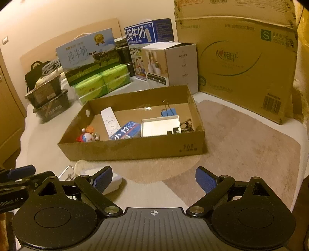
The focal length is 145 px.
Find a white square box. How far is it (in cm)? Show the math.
Position in the image: (161, 127)
Opposite edges: (140, 129), (179, 123)
Size in the image = √((179 − 140)² + (129 − 123)²) = 39 px
Real size ≈ 8.9 cm
Depth = focal length × real size / size in the image = 145 × 8.9 / 39 = 33.1 cm
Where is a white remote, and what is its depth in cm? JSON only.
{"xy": [110, 121], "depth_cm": 40.4}
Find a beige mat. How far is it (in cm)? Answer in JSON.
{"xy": [241, 146], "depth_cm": 28.2}
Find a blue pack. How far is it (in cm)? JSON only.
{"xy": [126, 132], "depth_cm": 33.1}
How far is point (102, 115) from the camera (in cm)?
43.5
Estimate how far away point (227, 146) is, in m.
0.292
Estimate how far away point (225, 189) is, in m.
0.073
